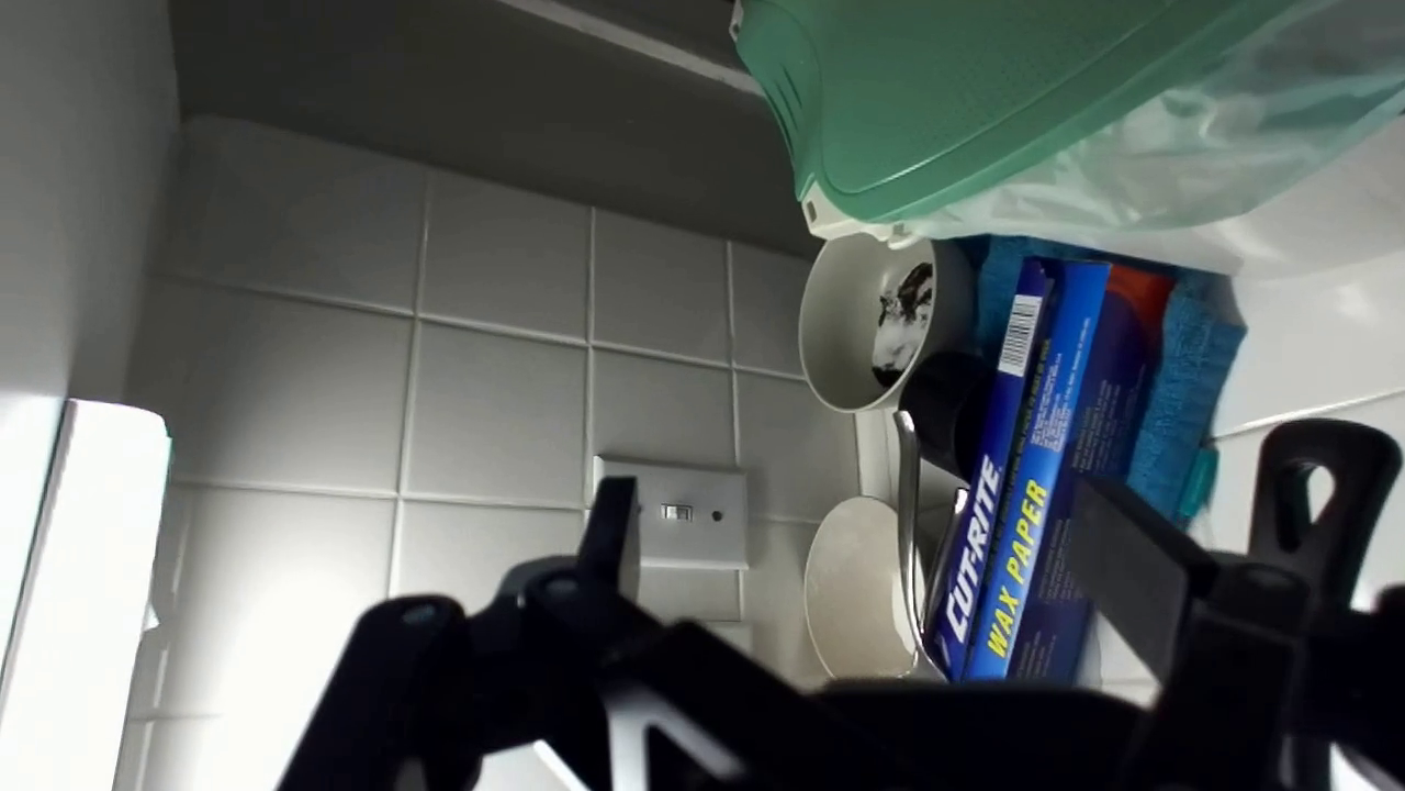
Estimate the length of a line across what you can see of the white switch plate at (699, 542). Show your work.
Physical span ≈ 6.7 cm
Edge pixels: (665, 566), (675, 466)
Apparent span = √((675 − 665)² + (566 − 466)²) = 100 px
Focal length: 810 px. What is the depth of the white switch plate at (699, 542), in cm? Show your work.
Distance = focal length × physical span / apparent span = 810 × 6.7 / 100 = 54.3 cm
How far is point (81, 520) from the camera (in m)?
0.321
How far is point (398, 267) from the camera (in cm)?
49.5
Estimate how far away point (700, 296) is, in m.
0.598
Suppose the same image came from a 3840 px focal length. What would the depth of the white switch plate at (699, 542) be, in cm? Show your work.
Distance = focal length × physical span / apparent span = 3840 × 6.7 / 100 = 257.3 cm
